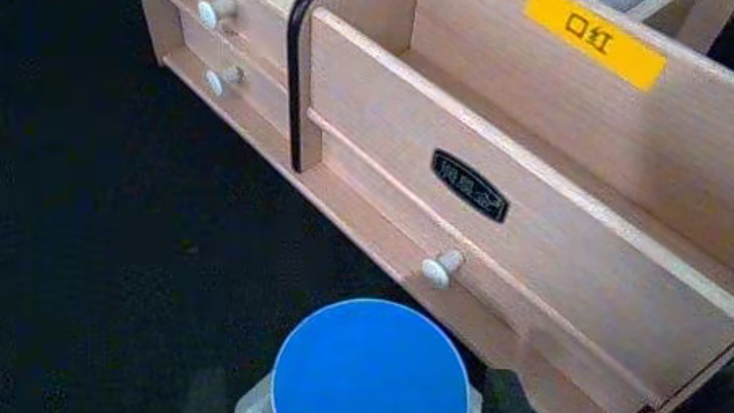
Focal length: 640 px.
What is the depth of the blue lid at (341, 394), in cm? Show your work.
Physical size ~ 5.2 cm
Edge pixels: (272, 394), (467, 394)
Size in pixels = 467 - 272 = 195 px
Depth = focal length * physical size / size in pixels = 640 * 5.2 / 195 = 17.1 cm
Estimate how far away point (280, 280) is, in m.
0.255
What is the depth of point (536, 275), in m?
0.197
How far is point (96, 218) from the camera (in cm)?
27.3
